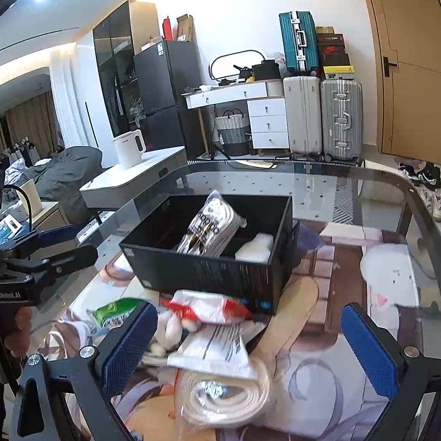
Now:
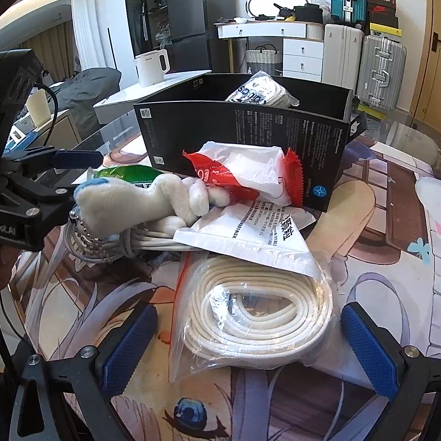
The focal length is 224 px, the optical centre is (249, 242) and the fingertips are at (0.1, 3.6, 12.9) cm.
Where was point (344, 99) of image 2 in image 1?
[282, 211]
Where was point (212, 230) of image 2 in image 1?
[190, 353]
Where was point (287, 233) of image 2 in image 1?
[238, 349]
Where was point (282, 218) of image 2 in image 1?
[237, 334]
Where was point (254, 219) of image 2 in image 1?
[218, 336]
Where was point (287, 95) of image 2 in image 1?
[236, 216]
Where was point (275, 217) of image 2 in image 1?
[234, 332]
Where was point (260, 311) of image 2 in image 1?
[225, 396]
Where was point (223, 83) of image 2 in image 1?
[186, 205]
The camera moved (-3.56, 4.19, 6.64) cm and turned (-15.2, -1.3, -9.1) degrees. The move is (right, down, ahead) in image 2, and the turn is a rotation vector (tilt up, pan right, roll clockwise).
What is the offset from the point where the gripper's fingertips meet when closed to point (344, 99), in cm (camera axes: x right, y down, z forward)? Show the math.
Same point in image 1: (282, 211)
Lens distortion: too large to triangulate
Depth by eye: about 17.9 cm
Right of the camera: about 9.6 cm
Down from the camera: about -14.6 cm
Offset = (right, down, depth) - fingertips = (9.6, -14.6, 17.9) - (0.1, 3.6, 12.9) = (9.5, -18.2, 5.0) cm
Between the fingers? no
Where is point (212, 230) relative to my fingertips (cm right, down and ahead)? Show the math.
Same point in image 1: (190, 353)
Lens distortion: too large to triangulate
Depth by eye: about 11.7 cm
Right of the camera = (x - centre x) * depth / focal length = (212 - 249) * 11.7 / 224 = -1.9 cm
Down from the camera = (y - centre y) * depth / focal length = (230 - 242) * 11.7 / 224 = -0.6 cm
Offset = (right, down, depth) - fingertips = (-1.9, -0.6, 11.7) - (0.1, 3.6, 12.9) = (-2.0, -4.2, -1.2) cm
Between the fingers? no
